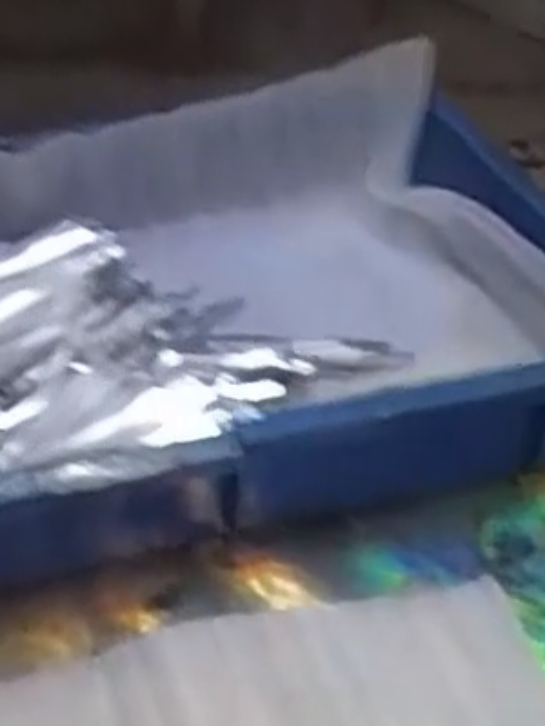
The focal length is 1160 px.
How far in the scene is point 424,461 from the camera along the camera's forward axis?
1.741 ft

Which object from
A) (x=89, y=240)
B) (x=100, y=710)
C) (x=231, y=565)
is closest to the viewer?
(x=100, y=710)

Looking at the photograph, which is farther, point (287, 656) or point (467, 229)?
point (467, 229)

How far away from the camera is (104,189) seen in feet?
2.267

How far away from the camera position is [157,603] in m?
0.496

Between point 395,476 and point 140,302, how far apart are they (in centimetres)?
17.2

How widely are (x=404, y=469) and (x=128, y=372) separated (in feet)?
0.463

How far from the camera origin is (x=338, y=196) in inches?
29.38

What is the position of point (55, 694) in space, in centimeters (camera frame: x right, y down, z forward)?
(-8.6, 13.1, 44.6)

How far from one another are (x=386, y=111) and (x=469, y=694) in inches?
14.94

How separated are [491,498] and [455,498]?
0.017m

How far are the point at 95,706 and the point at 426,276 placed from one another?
340 mm

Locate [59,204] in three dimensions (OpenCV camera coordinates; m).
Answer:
(-0.124, -0.092, 0.678)

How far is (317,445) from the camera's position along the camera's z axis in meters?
0.497

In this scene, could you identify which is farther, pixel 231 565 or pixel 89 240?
pixel 89 240

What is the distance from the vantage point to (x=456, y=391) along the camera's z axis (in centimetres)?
50.0

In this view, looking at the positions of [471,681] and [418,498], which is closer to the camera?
[471,681]

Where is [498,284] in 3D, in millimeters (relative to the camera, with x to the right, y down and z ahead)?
(122, -42, 652)

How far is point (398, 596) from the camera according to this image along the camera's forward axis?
19.88 inches

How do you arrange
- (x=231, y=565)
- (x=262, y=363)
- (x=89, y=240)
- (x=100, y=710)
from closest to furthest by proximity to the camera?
(x=100, y=710), (x=231, y=565), (x=262, y=363), (x=89, y=240)

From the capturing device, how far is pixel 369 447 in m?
0.509

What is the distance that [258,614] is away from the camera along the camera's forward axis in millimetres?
478

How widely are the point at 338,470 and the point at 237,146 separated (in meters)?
0.273
